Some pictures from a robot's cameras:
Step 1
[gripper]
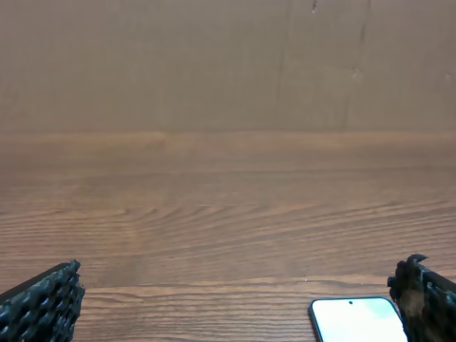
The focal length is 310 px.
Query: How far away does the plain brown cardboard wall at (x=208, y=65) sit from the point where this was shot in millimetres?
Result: about 565 mm
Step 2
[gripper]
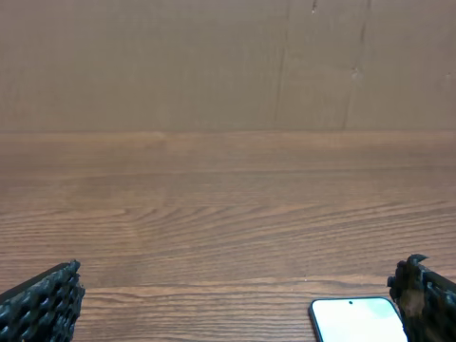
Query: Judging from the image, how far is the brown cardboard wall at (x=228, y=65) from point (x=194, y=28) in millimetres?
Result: about 87 mm
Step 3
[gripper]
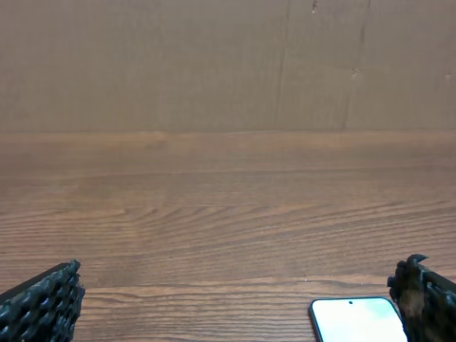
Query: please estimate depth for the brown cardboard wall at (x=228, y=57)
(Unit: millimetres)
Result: about 561 mm
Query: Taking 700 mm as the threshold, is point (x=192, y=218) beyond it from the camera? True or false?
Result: false
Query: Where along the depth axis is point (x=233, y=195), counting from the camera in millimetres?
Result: about 429 mm
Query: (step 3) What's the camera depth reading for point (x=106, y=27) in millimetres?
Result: about 521 mm
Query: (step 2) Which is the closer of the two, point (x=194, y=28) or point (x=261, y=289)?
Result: point (x=261, y=289)
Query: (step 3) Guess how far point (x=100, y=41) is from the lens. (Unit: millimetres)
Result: about 531 mm
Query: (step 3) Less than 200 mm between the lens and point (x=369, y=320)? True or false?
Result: false
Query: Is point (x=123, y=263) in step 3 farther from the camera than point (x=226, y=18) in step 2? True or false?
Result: false
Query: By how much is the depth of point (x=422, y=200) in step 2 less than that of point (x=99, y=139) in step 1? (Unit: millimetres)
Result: 146 mm
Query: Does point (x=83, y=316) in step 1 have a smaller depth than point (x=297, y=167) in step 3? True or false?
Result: true
